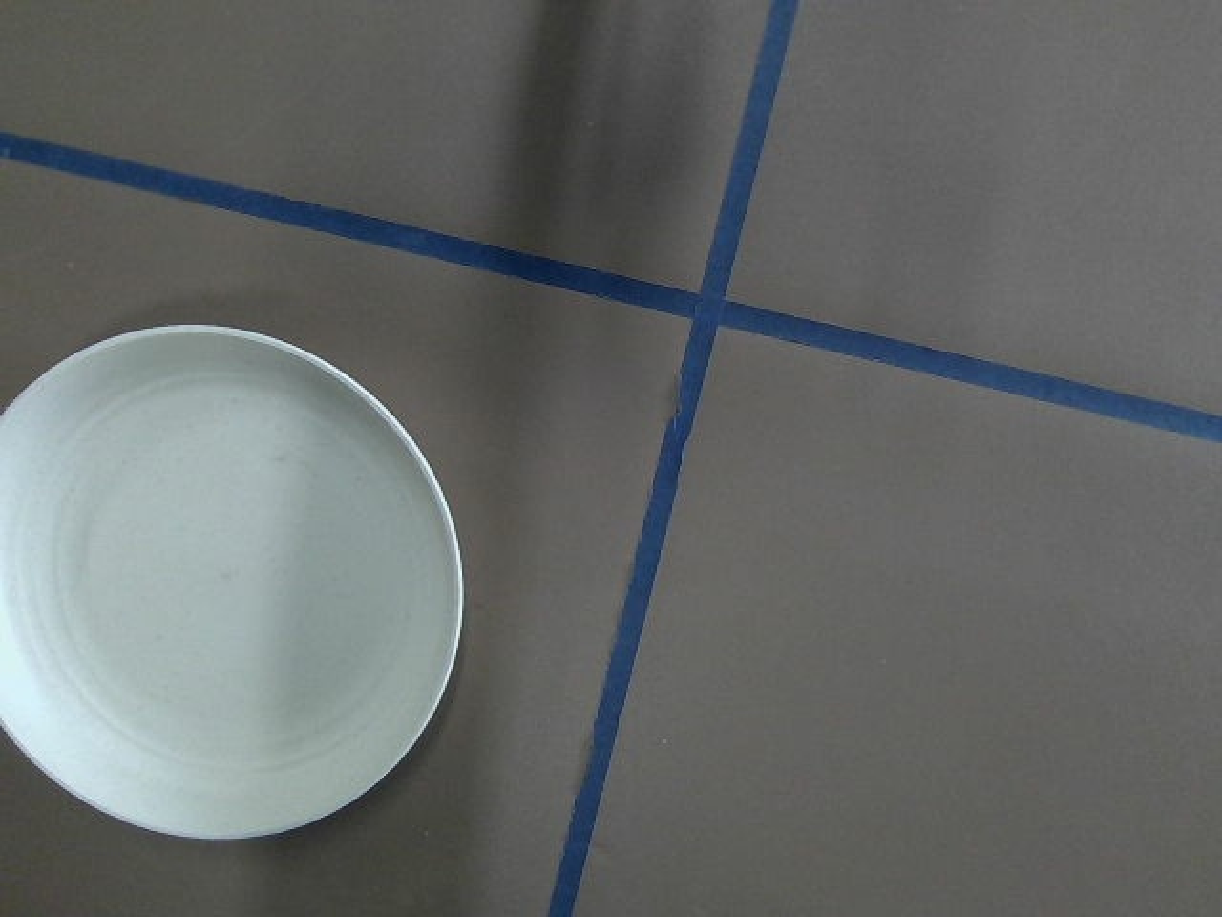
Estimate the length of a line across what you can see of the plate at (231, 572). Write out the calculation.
Real span: about 20.5 cm
Edges: (231, 329), (231, 837)
Span in pixels = 837 - 329 = 508 px
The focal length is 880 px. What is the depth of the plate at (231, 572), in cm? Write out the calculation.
Distance from the camera = focal length * real span / span in pixels = 880 * 20.5 / 508 = 35.5 cm
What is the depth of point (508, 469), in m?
0.361
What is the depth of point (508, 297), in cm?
35.3
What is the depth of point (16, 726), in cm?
35.3
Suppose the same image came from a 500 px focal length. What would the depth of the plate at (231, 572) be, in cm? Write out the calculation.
Distance from the camera = focal length * real span / span in pixels = 500 * 20.5 / 508 = 20.2 cm
